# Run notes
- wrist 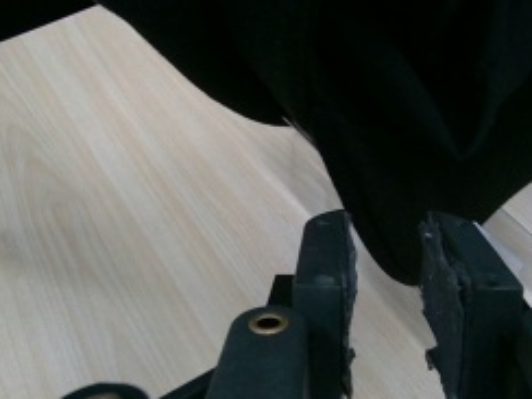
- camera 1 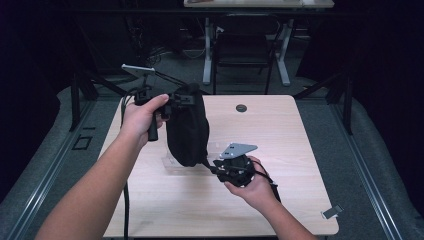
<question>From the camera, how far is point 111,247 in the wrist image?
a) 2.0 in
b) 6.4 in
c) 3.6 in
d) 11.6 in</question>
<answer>d</answer>
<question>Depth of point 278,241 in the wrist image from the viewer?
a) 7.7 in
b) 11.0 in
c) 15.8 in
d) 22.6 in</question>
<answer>b</answer>
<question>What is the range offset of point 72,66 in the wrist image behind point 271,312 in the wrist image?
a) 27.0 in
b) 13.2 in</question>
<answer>b</answer>
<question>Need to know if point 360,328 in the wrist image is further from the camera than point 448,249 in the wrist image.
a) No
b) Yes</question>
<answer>b</answer>
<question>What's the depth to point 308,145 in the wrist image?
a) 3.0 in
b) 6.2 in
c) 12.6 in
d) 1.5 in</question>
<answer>c</answer>
